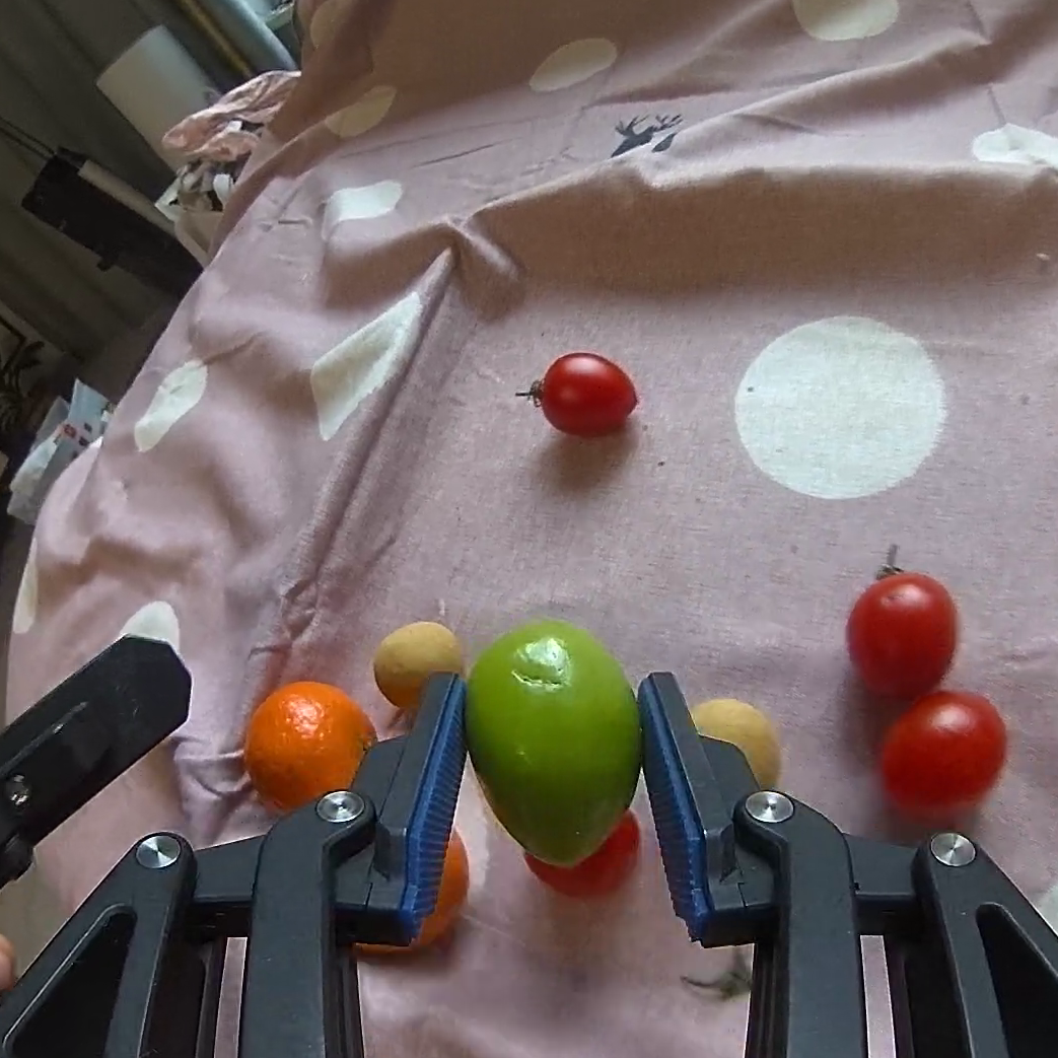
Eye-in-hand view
Distance from camera: which is greater, the pink dotted cloth at (943,174) or the yellow-green fruit at (741,723)?
(1) the yellow-green fruit
(2) the pink dotted cloth
-> (2) the pink dotted cloth
Is the width of the green fruit at (555,737) above 2 centimetres?
(1) Yes
(2) No
-> (1) Yes
Calculate the distance from the green fruit at (555,737) to the yellow-green fruit at (741,723).
(1) 5.0 centimetres
(2) 8.8 centimetres
-> (1) 5.0 centimetres
